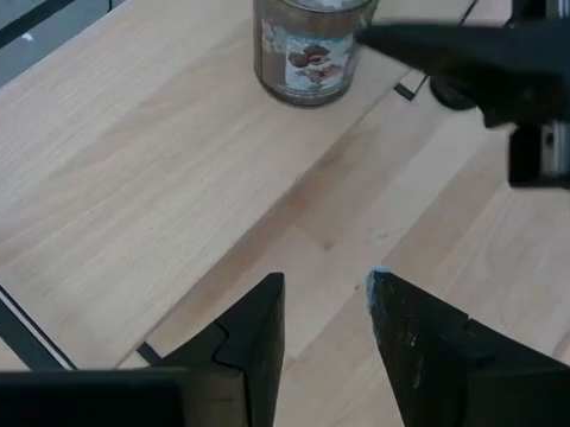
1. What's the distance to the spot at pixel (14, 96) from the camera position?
10.4 inches
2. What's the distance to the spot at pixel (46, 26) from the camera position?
57.9 inches
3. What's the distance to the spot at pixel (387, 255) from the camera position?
15.8 inches
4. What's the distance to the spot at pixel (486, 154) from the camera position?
17.6 inches
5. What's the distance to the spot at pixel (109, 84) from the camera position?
10.8 inches
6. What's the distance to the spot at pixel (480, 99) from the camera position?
7.1 inches
